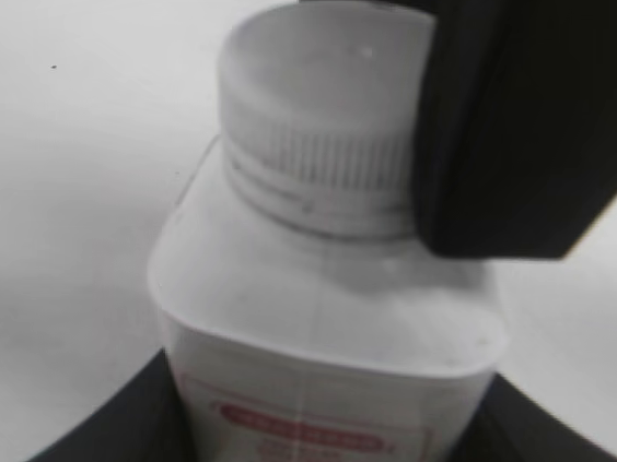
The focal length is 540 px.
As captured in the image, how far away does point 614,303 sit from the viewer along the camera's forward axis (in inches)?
7.80

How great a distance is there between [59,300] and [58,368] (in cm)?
2.4

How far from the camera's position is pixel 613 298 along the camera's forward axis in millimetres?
199

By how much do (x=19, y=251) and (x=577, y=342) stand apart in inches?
7.51

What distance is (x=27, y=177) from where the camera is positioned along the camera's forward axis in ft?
0.68

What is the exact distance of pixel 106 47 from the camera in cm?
27.1

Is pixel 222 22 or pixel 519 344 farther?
pixel 222 22

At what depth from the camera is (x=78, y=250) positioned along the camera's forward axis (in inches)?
7.38

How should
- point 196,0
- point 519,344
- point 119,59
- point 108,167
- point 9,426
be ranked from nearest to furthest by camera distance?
1. point 9,426
2. point 519,344
3. point 108,167
4. point 119,59
5. point 196,0

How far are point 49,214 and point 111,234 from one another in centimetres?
2.5

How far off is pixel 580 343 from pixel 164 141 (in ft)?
0.58

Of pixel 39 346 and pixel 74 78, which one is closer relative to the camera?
pixel 39 346

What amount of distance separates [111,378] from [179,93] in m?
0.14

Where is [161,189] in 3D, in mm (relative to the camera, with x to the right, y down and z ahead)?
(-58, -16, 211)

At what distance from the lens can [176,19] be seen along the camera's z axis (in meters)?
0.30

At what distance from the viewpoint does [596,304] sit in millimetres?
197

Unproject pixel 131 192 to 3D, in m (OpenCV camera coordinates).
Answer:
(-0.069, -0.015, 0.208)

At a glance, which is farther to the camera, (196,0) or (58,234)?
(196,0)

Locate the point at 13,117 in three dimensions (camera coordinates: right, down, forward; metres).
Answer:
(-0.126, -0.049, 0.229)

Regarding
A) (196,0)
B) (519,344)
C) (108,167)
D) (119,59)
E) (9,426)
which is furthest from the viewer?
(196,0)

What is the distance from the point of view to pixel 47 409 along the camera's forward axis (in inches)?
5.95

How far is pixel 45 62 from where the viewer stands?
257 millimetres
